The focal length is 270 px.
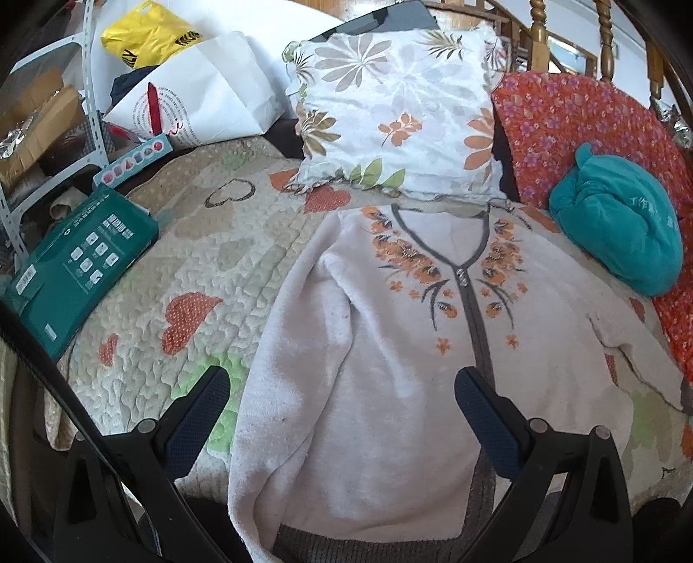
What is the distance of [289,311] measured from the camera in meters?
0.265

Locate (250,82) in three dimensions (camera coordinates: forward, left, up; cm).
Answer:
(49.0, 23.4, 52.8)

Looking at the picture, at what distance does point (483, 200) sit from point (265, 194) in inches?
16.68

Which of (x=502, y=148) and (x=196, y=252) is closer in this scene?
(x=196, y=252)

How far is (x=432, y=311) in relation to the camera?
28.8cm

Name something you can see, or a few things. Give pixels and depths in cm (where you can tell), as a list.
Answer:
- red flowered cushion (576, 116)
- cream cardigan (390, 355): 25.5 cm
- quilted bedspread (182, 276): 32.6 cm
- white paper bag (204, 95): 43.5 cm
- flowered pillow (403, 116): 40.2 cm
- green box (78, 268)

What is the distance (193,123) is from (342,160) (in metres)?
0.387

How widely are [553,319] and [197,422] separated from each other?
36.9cm

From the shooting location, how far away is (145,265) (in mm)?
332

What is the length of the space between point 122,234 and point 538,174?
0.841 m

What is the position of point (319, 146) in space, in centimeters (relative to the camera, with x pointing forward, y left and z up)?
(47.2, 4.7, 28.5)

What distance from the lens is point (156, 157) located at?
17.63 inches

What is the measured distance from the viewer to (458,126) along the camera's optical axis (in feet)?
1.249

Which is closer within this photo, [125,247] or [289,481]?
[289,481]

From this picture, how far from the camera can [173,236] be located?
0.381 m

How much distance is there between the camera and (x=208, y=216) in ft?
1.385

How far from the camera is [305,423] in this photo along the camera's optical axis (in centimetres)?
20.5
